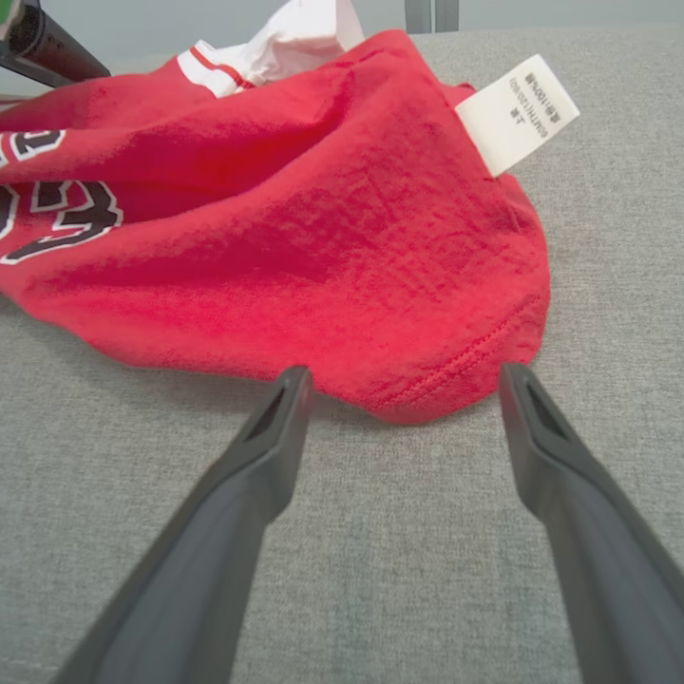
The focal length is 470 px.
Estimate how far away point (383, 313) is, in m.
0.16
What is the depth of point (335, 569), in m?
0.15
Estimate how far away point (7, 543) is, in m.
0.16
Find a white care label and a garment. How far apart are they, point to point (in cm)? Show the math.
White care label: at (513, 115), depth ≈ 14.8 cm
Garment: at (276, 226), depth ≈ 15.2 cm
Gap in the image plane ≈ 8.3 cm
Depth gap = 15.2 − 14.8 = 0.4 cm
Distance = √(gap in the image plane² + depth gap²) = √(8.3² + 0.4²) = 8.3 cm
